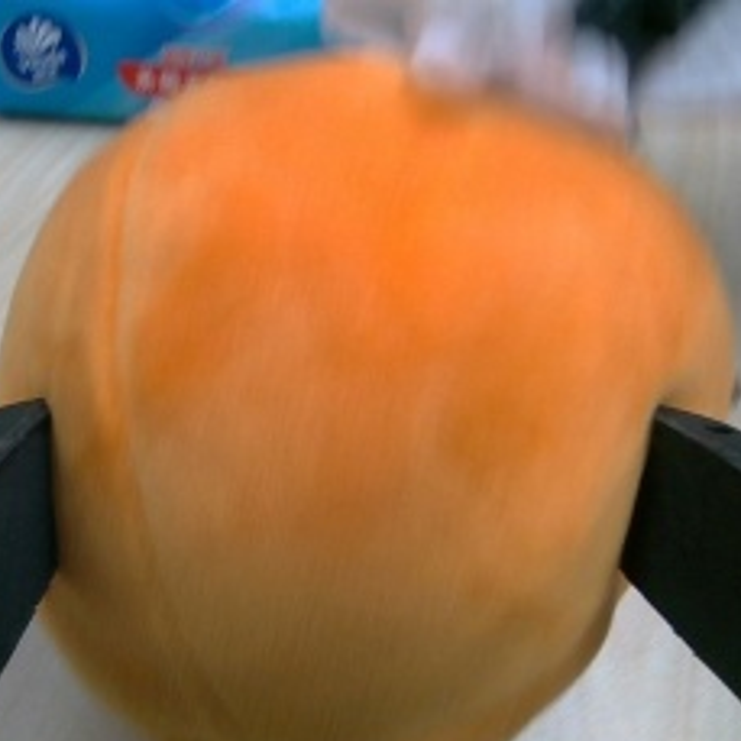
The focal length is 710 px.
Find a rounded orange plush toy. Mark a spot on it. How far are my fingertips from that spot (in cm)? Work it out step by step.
Where the fingertips would meet: pixel (335, 435), depth ≈ 11.4 cm
Rounded orange plush toy: pixel (367, 315), depth ≈ 8.2 cm
Ahead = object depth − fingertip depth = 8.2 − 11.4 = -3.2 cm
Right of the fingertips ≈ 0.1 cm
Down from the fingertips ≈ -1.6 cm
Total distance = √(ahead² + right² + down²) = √((-3.2)² + 0.1² + (-1.6)²) = 3.6 cm
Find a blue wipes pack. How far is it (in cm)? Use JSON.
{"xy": [66, 56], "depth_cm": 27.9}
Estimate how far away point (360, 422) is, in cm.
7.8
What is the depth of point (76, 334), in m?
0.081
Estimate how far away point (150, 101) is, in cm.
28.9
